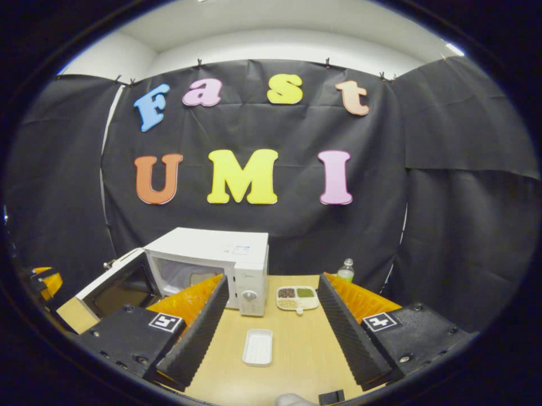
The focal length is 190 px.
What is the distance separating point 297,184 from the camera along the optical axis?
0.879m

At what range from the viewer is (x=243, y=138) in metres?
0.869

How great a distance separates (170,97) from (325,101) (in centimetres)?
90.1

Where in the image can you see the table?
(294,349)

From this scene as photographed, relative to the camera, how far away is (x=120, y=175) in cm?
78.9

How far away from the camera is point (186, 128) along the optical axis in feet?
2.732

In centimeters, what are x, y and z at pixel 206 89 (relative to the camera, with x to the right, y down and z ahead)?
(-36.8, -74.6, 80.1)

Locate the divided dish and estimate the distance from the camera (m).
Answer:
[297, 298], 0.606 m

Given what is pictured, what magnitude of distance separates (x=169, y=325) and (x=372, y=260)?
1126 mm

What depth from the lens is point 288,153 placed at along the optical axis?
87.4 centimetres

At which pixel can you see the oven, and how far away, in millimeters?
(212, 265), 476 millimeters

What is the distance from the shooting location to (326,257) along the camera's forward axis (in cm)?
90.2

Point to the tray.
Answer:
[258,346]

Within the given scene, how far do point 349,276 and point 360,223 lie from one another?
0.425 metres

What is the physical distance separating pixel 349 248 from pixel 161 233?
1.048 m

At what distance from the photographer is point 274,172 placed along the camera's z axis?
883 millimetres

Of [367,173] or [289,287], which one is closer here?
[289,287]

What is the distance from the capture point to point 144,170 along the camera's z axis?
81.6cm

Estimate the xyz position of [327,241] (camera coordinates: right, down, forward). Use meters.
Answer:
(0.296, 0.224, 0.893)

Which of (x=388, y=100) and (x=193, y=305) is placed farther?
(x=388, y=100)

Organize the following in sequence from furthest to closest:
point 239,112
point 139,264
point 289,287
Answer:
point 239,112 > point 289,287 > point 139,264
